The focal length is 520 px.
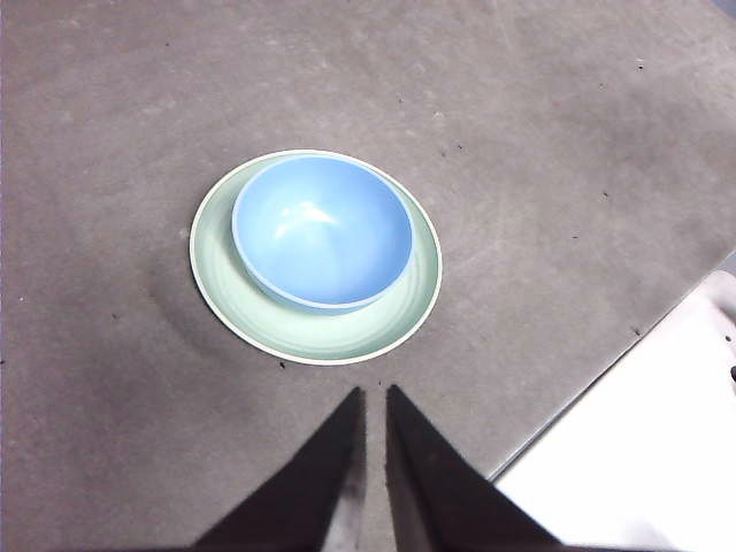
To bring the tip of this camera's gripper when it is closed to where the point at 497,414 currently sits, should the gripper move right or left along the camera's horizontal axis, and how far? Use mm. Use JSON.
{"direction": "right", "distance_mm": 92}

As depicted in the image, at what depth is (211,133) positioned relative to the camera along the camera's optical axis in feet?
1.570

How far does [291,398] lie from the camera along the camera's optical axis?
0.376m

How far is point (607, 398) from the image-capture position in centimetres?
43.4

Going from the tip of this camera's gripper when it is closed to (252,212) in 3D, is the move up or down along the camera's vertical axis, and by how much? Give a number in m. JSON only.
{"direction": "up", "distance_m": 0.080}

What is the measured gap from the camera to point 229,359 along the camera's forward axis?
0.380 meters

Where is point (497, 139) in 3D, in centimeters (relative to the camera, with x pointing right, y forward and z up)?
(12.9, 56.1, 14.7)

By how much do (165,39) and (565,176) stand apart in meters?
0.433

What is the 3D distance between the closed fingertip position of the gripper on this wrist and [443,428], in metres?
0.283

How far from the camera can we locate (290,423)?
36.7cm

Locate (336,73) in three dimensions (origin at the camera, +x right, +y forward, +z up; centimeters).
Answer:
(-4.3, 55.5, 21.6)

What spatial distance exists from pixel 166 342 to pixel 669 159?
577 millimetres

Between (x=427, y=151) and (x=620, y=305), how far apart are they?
0.236 m

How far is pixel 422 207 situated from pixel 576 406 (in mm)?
218

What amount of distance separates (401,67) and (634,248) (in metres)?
0.315

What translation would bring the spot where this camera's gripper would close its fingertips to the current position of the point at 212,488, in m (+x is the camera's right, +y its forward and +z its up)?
(-0.106, 0.212, -0.105)

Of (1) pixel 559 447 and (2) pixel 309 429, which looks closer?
(2) pixel 309 429

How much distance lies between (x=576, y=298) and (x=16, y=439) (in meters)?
0.442

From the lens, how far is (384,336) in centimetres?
40.4

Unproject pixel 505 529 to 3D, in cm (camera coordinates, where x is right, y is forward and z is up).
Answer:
(1.7, 6.9, -3.3)

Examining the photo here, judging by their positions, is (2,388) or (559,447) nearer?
(2,388)

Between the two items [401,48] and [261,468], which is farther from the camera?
[401,48]

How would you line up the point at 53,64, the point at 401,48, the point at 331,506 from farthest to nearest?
1. the point at 401,48
2. the point at 53,64
3. the point at 331,506

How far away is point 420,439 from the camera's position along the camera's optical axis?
94 mm

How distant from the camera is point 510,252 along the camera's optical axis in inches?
19.22

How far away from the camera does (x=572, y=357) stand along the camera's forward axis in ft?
1.463

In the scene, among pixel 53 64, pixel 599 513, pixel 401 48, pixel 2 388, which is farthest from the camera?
pixel 401 48
